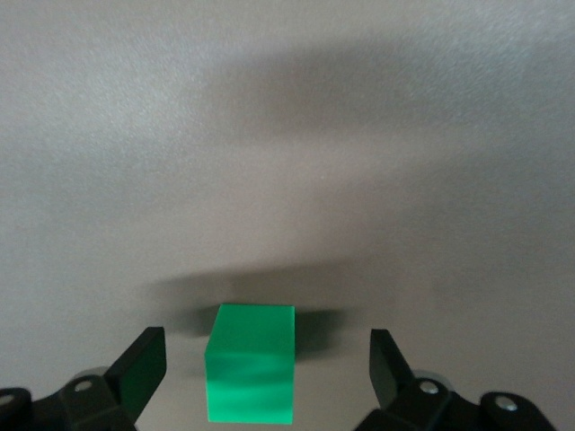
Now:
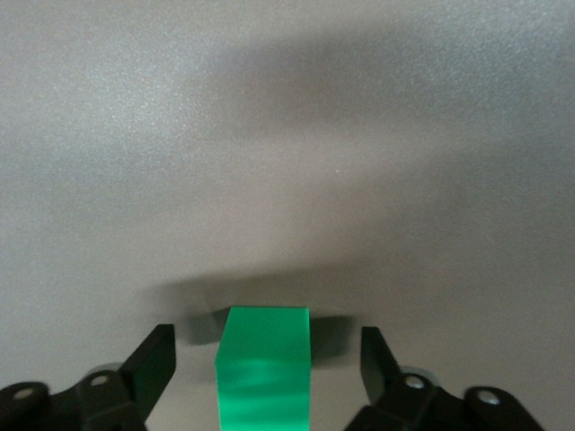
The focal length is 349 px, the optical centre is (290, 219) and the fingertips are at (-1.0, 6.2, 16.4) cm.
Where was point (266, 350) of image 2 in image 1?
[253, 345]
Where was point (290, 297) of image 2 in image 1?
[277, 295]
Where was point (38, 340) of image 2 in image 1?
[33, 335]
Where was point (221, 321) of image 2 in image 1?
[211, 317]
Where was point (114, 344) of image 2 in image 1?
[107, 339]
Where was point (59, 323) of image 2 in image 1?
[54, 318]
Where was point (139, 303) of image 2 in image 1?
[133, 300]
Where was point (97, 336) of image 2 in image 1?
[91, 331]
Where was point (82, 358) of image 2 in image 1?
[76, 353]
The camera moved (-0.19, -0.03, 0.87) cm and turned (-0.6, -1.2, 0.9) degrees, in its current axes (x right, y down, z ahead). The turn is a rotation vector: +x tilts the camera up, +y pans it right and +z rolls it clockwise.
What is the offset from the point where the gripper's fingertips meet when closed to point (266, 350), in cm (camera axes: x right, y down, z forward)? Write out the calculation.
Match in image 1: (253, 345)
Lens distortion: small, but the shift is too small to rely on once the turn is undone
Estimated depth ~ 12.8 cm
Right of the camera = (x - centre x) * depth / focal length = (266 - 290) * 12.8 / 349 = -0.9 cm
Down from the camera = (y - centre y) * depth / focal length = (350 - 219) * 12.8 / 349 = 4.8 cm
Offset = (right, down, depth) - fingertips = (-0.9, 4.8, 12.8) - (-1.0, 6.2, 16.4) = (0.1, -1.4, -3.6) cm
Between the fingers? maybe
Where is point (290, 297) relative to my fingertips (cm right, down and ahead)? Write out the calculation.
Match in image 1: (277, 295)
Lens distortion: small
Without the rotation = (277, 295) rotated by (0.6, 1.2, -0.9) degrees = (285, 291)
Parallax in y = 291 - 297 = -6 px, too small to triangulate
Estimated depth ~ 14.7 cm
Right of the camera = (x - centre x) * depth / focal length = (290 - 290) * 14.7 / 349 = 0.0 cm
Down from the camera = (y - centre y) * depth / focal length = (297 - 219) * 14.7 / 349 = 3.3 cm
Offset = (right, down, depth) - fingertips = (0.0, 3.3, 14.7) - (-1.0, 6.2, 16.4) = (1.0, -2.9, -1.7) cm
Between the fingers? no
